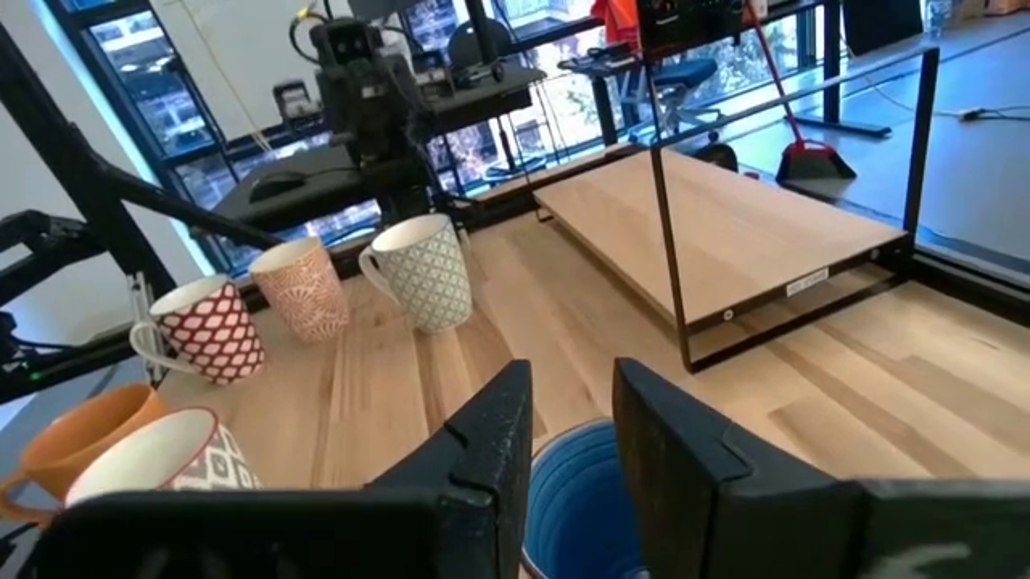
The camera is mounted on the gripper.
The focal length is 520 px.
> Is the blue mug at 581,546 located up or down from the red-and-white checked mug at 201,319, as seen in the picture?
A) down B) up
A
> To reach the patterned mug at 292,271, does the blue mug at 581,546 need to go left or right, judging by the image?
A) right B) left
B
> Based on the image, is the patterned mug at 292,271 more than 20 cm across?
A) Yes B) No
B
> For moving the blue mug at 581,546 to the patterned mug at 292,271, state the direction in the image: up or down.
A) down B) up
B
